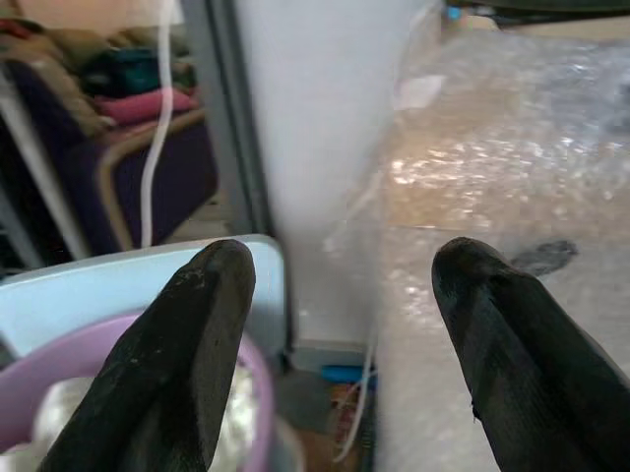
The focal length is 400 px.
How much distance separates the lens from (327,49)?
0.716m

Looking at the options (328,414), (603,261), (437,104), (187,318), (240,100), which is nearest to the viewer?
(187,318)

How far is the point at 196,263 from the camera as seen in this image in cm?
8.4

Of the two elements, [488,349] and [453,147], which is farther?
[453,147]

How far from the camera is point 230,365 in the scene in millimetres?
84

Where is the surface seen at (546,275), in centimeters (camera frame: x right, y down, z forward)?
(12.8, 2.2, 22.1)

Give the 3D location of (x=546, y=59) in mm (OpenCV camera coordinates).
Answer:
(137, -105, 236)

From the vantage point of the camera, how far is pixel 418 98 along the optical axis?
25.7 centimetres

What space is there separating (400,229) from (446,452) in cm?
17.6

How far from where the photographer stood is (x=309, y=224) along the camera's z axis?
35.75 inches

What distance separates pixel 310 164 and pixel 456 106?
2.018 feet

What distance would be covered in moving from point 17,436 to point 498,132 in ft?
1.788

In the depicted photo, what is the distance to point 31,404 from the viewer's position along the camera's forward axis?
1.464ft

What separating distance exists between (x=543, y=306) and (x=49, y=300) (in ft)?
1.926

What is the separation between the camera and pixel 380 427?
1.137 ft

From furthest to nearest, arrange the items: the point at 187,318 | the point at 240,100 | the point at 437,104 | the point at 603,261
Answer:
the point at 240,100 → the point at 437,104 → the point at 603,261 → the point at 187,318

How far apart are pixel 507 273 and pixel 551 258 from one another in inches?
6.58

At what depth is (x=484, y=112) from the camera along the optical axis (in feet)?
0.750

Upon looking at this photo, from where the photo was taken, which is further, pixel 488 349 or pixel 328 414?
pixel 328 414

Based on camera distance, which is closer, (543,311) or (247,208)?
(543,311)

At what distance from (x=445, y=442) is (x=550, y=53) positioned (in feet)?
0.881

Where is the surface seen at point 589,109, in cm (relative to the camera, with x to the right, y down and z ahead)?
(14.3, -6.6, 20.9)

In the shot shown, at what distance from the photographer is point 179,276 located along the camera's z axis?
3.11 inches
